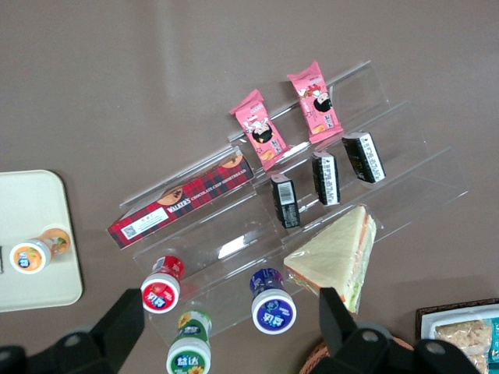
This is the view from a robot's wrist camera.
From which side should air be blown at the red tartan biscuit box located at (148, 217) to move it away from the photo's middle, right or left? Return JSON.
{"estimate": "right"}

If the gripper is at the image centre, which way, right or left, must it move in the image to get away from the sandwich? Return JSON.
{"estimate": "left"}

